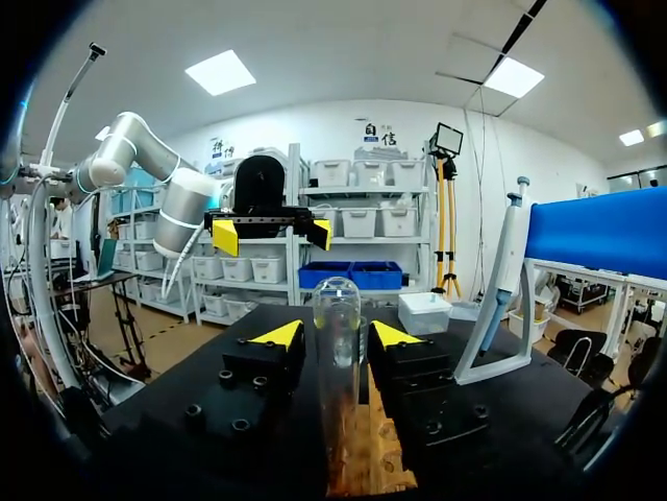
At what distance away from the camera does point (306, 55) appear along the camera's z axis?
1495 mm

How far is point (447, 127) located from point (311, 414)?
1.827m

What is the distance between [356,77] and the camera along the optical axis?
1.856 m

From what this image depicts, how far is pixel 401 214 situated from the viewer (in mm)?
1674

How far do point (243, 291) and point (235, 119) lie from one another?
7.482ft

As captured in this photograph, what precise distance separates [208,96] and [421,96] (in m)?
2.574

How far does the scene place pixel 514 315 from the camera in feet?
4.928

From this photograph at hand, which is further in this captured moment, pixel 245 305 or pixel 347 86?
pixel 347 86

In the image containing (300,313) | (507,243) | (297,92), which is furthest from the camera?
(297,92)

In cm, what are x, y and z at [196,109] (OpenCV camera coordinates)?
(-186.4, -177.1, 203.8)

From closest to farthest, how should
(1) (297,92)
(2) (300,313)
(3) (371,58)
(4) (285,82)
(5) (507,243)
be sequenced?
(5) (507,243) → (2) (300,313) → (3) (371,58) → (4) (285,82) → (1) (297,92)

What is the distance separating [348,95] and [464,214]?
6.375 ft

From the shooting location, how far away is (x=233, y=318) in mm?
1932

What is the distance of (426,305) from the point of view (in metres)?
0.465

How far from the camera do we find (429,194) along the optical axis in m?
1.694

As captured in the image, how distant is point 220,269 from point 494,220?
316.0cm

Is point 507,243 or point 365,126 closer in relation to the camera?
point 507,243

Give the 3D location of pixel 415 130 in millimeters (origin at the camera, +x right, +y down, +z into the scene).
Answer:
(906, -1321, 2226)

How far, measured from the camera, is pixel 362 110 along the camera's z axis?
2.279 meters

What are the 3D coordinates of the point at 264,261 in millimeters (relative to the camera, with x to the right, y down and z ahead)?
(-665, 159, 1900)

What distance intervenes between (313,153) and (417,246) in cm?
154.4

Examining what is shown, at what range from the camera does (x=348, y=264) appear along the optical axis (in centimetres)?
216.1

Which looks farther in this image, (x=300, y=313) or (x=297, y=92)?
(x=297, y=92)
